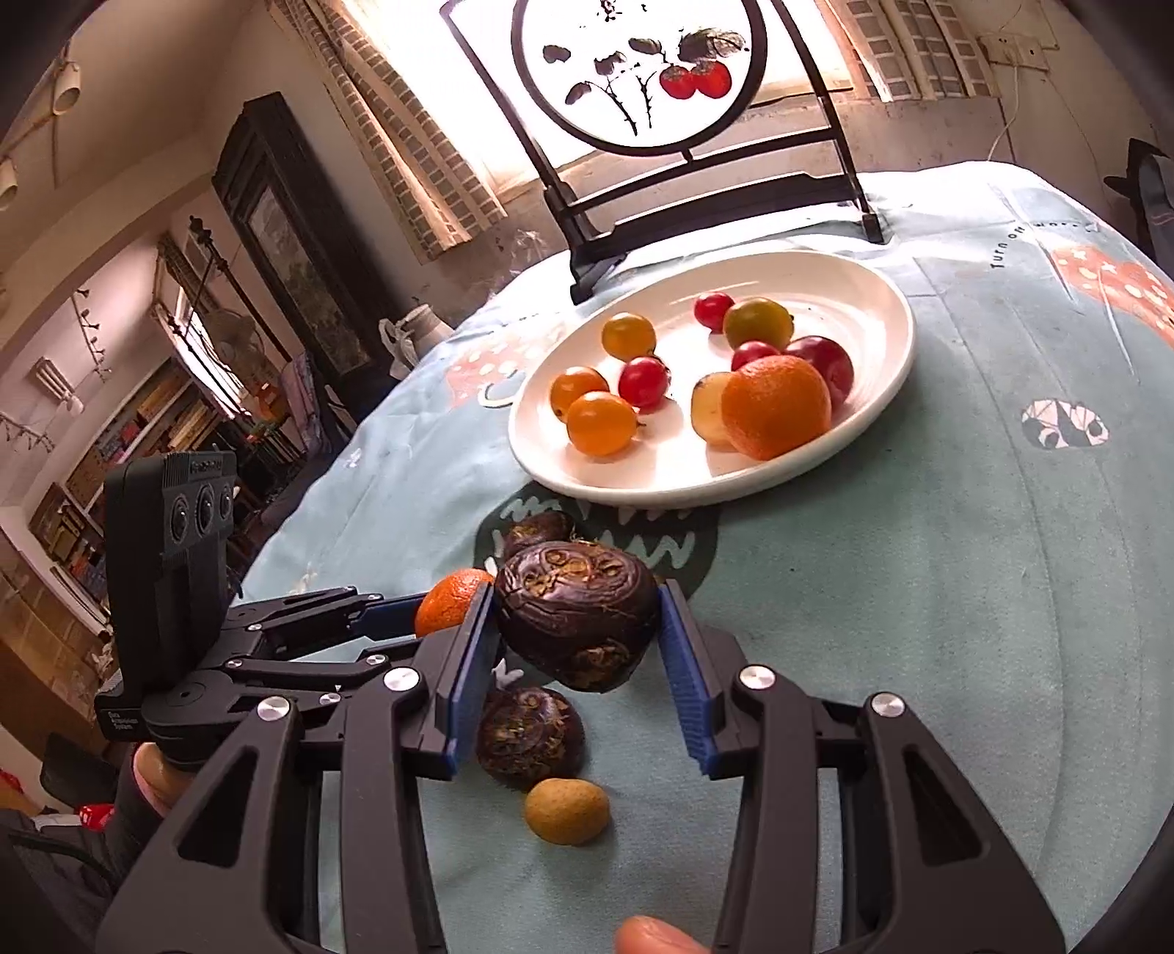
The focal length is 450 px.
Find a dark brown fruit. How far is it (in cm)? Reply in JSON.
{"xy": [577, 607], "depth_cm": 10.3}
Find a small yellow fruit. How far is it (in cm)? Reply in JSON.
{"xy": [564, 809], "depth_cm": 11.4}
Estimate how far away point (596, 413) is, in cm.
24.0
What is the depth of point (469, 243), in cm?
128.6
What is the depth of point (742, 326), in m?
0.236
